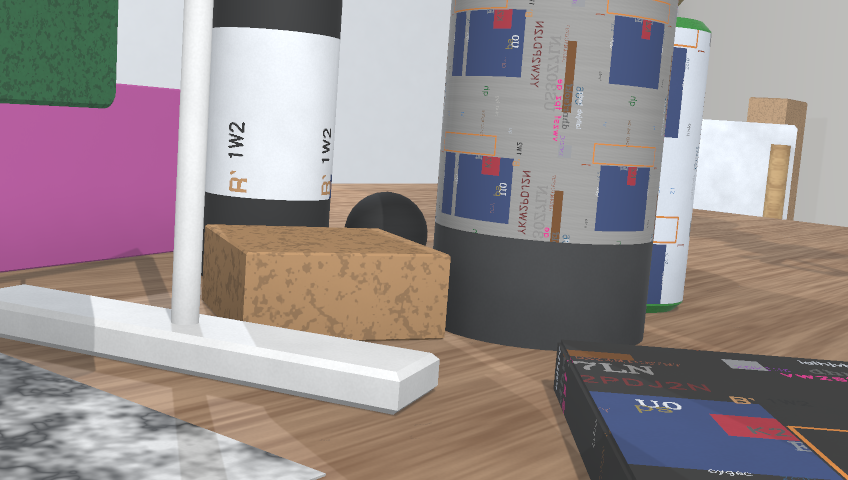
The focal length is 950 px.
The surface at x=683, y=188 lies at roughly 43.1cm from the camera.
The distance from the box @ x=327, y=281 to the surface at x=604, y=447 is 14.7cm.
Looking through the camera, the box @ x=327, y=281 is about 33.1cm away.
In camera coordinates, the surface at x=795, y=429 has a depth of 21.7cm.
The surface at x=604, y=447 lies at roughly 20.6cm from the camera.
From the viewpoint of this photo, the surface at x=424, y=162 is 368.8cm away.
